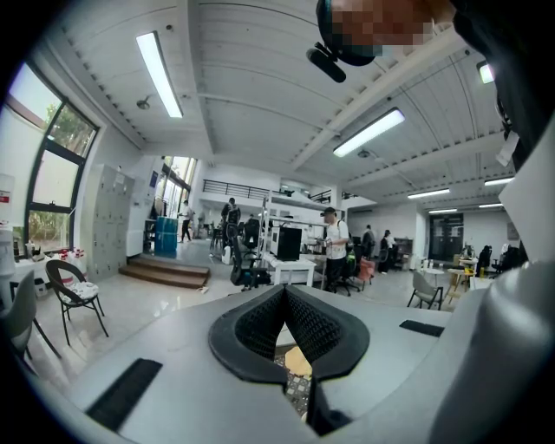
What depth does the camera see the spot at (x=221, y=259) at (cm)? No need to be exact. 295 cm
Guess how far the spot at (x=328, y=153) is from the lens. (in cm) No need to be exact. 247 cm
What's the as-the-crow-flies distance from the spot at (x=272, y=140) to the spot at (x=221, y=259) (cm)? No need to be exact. 286 cm
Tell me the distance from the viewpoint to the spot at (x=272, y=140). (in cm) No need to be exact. 228 cm
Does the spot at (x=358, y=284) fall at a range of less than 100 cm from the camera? nope
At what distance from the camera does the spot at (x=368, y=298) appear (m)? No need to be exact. 2.02 m
